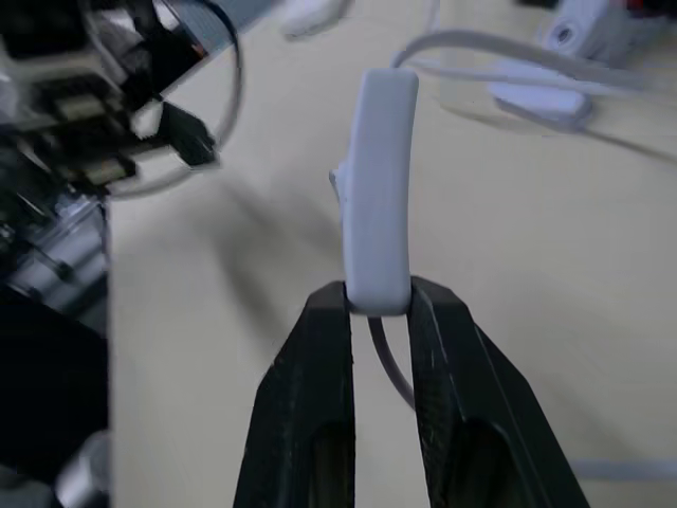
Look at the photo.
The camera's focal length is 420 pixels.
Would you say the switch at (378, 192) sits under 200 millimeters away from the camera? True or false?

true

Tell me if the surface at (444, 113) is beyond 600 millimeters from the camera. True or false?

false

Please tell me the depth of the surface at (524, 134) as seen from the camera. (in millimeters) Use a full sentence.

Looking through the camera, the surface at (524, 134) is about 259 millimeters away.

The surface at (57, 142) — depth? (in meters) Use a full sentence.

From where the picture was taken, the surface at (57, 142) is about 0.214 meters away.

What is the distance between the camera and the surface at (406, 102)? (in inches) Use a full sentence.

From the lens, the surface at (406, 102) is about 3.8 inches away.

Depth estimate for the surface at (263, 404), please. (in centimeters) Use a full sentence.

The surface at (263, 404) is at a depth of 6.5 centimeters.

